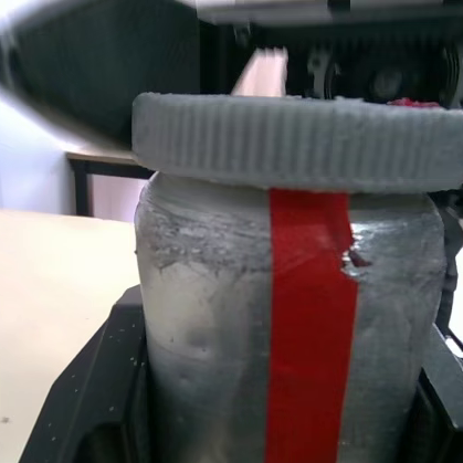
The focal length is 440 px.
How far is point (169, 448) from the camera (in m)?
0.067
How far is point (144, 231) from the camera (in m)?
0.063
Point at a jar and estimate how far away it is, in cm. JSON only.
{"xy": [293, 377], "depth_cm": 5.7}
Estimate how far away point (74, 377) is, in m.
0.063
